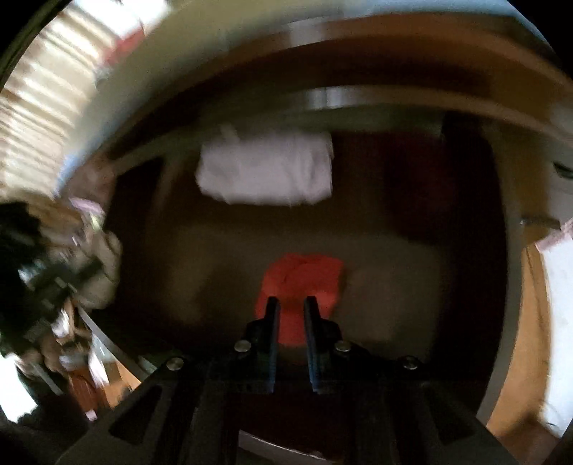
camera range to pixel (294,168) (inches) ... 7.4
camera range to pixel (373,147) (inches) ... 7.0
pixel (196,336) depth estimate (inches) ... 8.5
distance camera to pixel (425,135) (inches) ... 6.1
